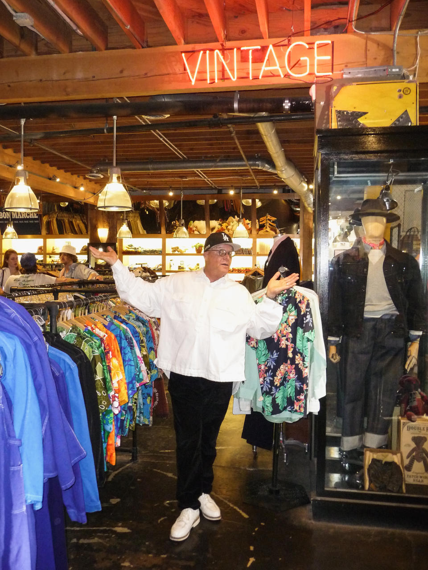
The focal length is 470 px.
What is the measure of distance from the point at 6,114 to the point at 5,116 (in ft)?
0.08

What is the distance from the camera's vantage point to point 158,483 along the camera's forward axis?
11.3 feet

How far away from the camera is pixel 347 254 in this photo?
10.5 feet

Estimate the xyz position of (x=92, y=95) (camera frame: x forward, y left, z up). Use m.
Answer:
(4.18, 1.09, 1.70)

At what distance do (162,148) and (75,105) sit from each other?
11.8ft

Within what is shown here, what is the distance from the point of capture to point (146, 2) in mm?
3742

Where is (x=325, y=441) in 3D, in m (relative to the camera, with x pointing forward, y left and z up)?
(3.05, -0.73, -1.03)

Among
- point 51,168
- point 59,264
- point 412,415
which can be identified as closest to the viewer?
point 412,415

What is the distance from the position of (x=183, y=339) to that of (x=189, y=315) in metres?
0.15

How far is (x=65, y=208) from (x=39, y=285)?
8.13m

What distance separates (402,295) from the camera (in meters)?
3.18

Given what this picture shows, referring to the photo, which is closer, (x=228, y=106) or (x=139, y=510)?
(x=139, y=510)

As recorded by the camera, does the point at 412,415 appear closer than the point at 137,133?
Yes

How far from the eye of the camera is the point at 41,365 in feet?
5.91

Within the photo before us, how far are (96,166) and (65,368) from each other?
6.85 metres

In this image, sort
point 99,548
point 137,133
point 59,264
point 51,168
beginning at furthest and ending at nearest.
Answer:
point 59,264 → point 51,168 → point 137,133 → point 99,548

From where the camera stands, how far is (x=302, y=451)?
418cm

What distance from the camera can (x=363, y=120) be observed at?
3.07m

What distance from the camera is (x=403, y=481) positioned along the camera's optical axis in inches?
121

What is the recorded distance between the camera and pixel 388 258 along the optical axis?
126 inches

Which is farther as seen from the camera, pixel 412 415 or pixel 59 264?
pixel 59 264

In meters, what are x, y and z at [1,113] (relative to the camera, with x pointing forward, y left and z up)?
(4.61, 2.09, 1.69)

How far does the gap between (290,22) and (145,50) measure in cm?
124
